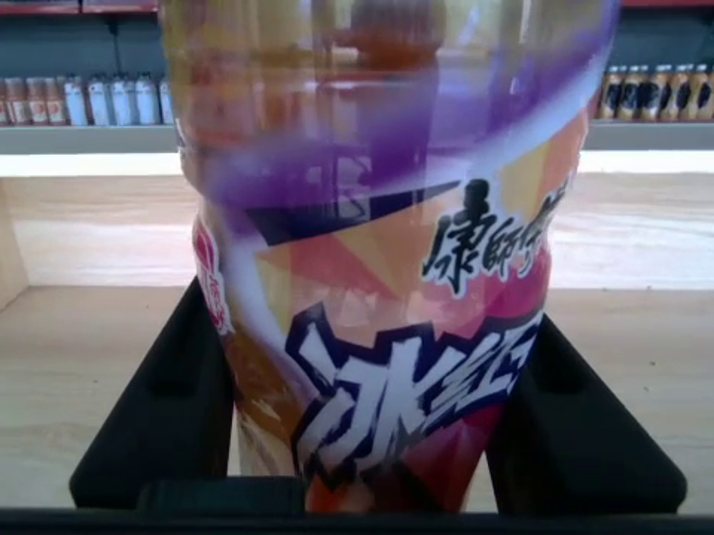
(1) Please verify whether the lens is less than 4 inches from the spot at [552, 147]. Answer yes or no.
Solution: yes
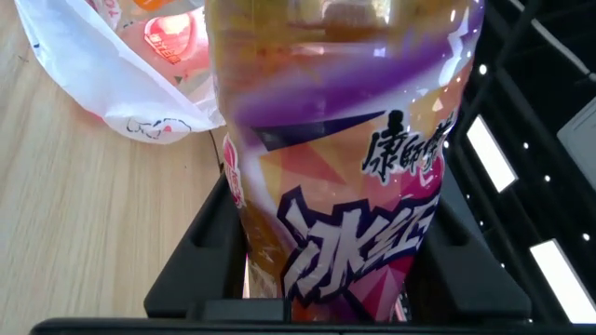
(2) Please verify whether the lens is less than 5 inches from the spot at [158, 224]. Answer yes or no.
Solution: no
